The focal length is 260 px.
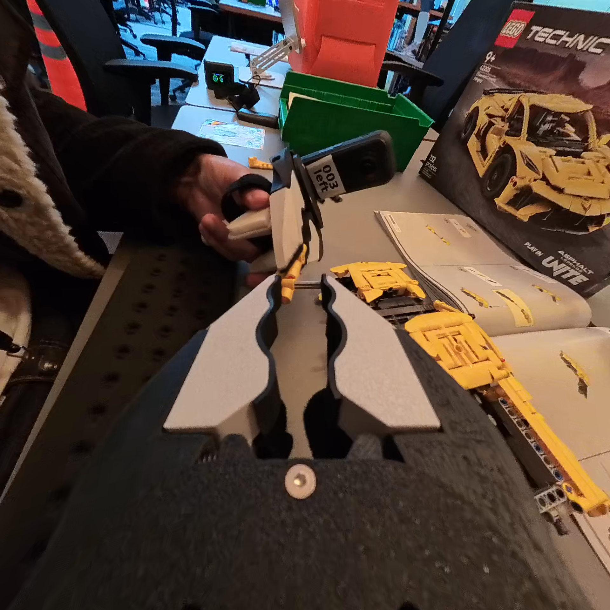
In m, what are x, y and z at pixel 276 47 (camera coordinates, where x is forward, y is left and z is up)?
(0.903, 0.100, 0.908)

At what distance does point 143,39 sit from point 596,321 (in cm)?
162.7

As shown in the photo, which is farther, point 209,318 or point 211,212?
point 211,212

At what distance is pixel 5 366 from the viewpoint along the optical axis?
0.195 meters

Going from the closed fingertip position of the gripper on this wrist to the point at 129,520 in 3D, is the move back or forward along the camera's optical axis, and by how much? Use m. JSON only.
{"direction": "back", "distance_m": 0.108}

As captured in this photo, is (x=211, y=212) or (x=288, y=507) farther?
(x=211, y=212)

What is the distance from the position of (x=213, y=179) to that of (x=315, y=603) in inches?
10.90

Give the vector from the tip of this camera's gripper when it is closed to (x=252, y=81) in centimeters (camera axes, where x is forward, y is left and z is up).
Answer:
(69.3, 17.3, 72.4)

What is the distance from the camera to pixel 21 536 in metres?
0.122

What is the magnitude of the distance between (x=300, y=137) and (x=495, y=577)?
0.595 metres

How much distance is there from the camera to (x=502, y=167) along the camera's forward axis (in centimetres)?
42.9

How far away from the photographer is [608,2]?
278.9cm

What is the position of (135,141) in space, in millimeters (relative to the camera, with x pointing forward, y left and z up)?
(240, 159, 154)

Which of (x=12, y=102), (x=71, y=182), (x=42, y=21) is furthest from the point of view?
(x=42, y=21)

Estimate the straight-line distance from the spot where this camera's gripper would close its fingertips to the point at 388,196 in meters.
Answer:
0.420

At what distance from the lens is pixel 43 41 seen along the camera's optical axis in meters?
1.427

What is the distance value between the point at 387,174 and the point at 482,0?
152.3cm

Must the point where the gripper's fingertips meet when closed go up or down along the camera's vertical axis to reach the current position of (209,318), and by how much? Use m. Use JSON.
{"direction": "down", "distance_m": 0.027}

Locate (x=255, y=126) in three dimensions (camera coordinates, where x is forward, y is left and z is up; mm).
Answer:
(608, 117, 425)

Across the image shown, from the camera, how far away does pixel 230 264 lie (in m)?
0.277

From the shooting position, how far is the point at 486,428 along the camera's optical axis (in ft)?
0.205

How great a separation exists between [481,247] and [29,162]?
0.528m

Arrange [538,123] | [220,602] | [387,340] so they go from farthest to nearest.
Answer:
[538,123] > [387,340] > [220,602]

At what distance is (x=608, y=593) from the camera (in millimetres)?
167

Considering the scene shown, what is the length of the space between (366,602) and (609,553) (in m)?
0.284

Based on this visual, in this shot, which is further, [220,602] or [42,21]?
[42,21]

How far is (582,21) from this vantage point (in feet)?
1.084
